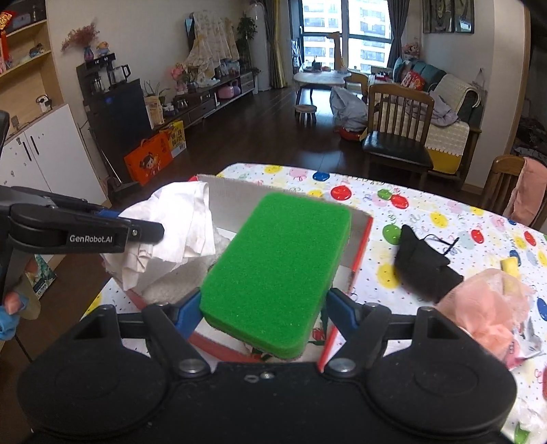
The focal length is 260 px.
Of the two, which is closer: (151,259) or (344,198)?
(151,259)

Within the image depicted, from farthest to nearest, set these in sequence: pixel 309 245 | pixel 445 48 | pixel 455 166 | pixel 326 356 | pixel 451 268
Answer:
pixel 445 48
pixel 455 166
pixel 451 268
pixel 326 356
pixel 309 245

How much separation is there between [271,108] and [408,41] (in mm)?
2670

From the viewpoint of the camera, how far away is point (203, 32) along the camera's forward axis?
2460 mm

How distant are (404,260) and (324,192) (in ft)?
0.741

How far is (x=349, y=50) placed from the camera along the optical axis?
3.498m

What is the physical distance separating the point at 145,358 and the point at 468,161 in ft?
6.889

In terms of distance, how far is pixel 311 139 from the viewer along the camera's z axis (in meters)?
2.379

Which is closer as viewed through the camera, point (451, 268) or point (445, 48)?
point (451, 268)

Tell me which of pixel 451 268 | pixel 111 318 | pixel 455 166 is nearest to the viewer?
pixel 111 318

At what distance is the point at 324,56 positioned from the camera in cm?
372.5

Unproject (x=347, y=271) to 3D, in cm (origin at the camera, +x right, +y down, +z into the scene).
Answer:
(11.4, 5.5, 35.4)

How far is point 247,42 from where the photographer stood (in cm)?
329.7

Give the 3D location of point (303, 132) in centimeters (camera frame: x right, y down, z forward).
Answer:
(36.4, -106.1, 252.2)

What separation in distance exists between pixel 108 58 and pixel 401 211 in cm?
241.7

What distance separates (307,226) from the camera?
16.0cm

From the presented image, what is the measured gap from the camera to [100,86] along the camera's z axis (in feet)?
5.011

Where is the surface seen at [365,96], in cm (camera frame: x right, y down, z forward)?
(151.0, -214.2, 336.5)

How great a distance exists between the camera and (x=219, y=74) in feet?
10.043

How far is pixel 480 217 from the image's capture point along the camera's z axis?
1.348 ft

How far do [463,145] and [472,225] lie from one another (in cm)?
145.2

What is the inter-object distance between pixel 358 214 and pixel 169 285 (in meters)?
0.226
